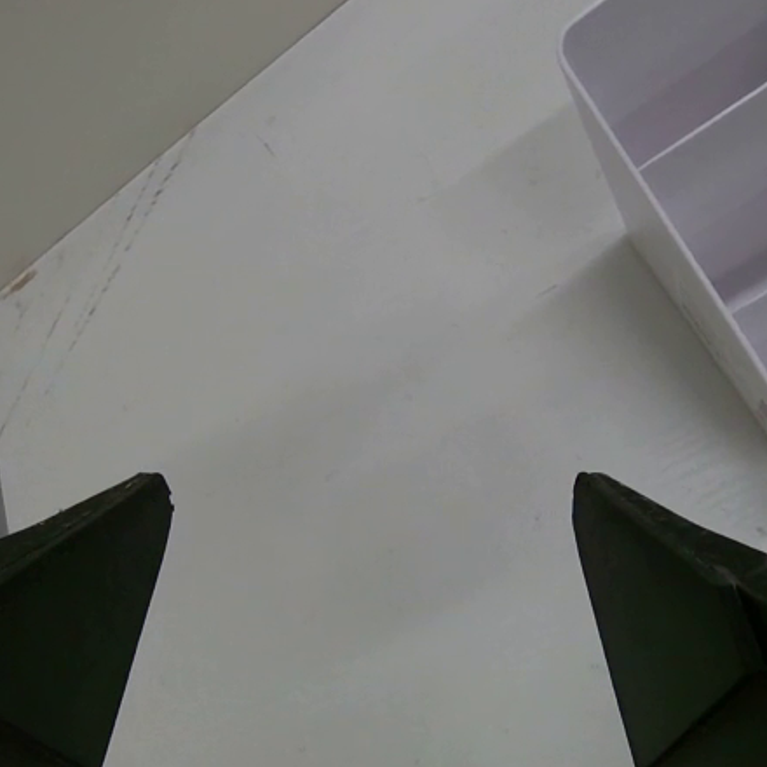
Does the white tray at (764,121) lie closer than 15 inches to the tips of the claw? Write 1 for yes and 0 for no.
1
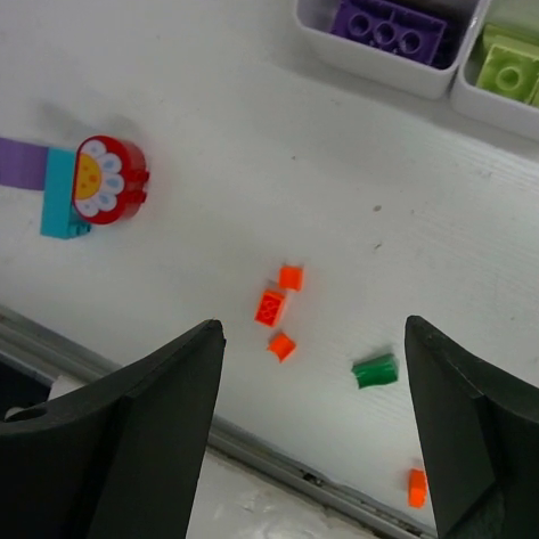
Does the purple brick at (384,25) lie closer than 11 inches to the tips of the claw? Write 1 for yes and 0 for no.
1
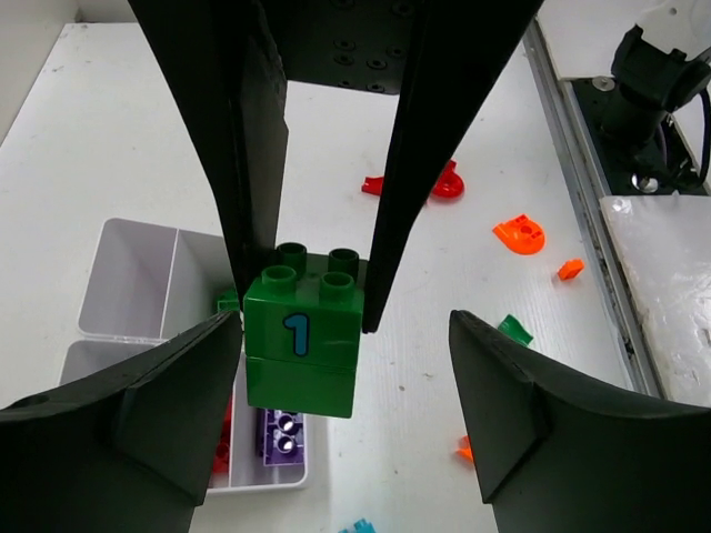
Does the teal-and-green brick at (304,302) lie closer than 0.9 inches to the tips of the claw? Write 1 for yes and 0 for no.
0
